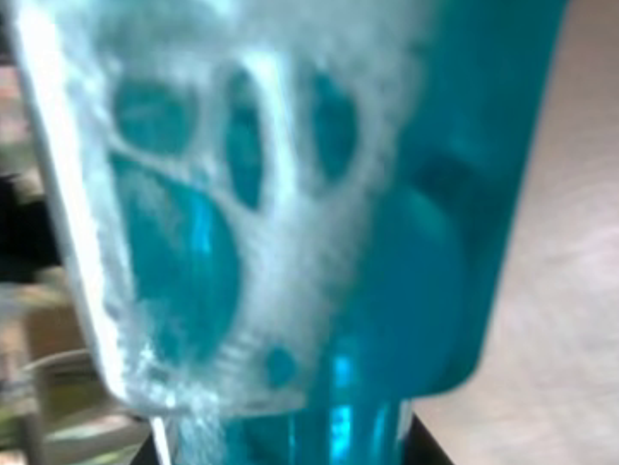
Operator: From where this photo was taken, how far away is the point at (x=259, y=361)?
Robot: 61 mm.
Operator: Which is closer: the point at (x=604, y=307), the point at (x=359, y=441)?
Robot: The point at (x=359, y=441).
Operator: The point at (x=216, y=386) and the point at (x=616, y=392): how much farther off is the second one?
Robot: 104 mm.
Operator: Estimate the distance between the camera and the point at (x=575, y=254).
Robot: 172 mm.
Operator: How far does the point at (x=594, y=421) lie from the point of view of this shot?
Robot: 172 mm.
